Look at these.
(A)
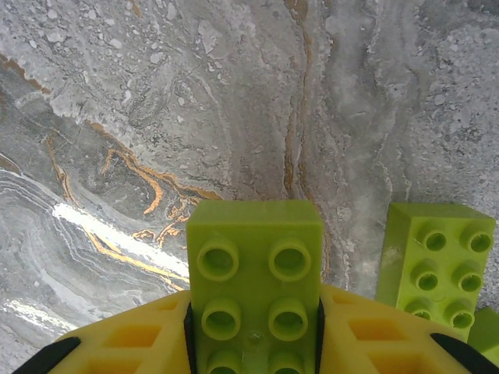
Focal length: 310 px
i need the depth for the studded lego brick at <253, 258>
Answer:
I'd say 7.5 cm.
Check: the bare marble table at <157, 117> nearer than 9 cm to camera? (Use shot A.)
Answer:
No.
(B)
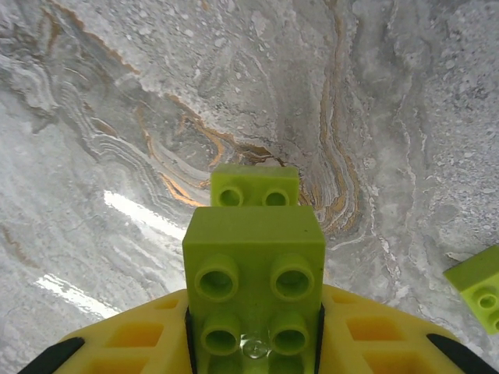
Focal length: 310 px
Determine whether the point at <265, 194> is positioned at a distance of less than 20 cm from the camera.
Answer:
Yes.
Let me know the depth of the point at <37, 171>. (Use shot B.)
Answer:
I'd estimate 17.8 cm.
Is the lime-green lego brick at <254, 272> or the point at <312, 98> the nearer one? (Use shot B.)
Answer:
The lime-green lego brick at <254, 272> is the nearer one.
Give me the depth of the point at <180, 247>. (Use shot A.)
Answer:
I'd estimate 13.4 cm.
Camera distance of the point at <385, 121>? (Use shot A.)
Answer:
Estimated at 12.0 cm.
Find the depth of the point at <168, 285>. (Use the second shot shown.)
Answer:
Maybe 19.1 cm.
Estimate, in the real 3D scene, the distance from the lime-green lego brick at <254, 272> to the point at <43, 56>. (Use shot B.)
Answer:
About 16.8 cm.
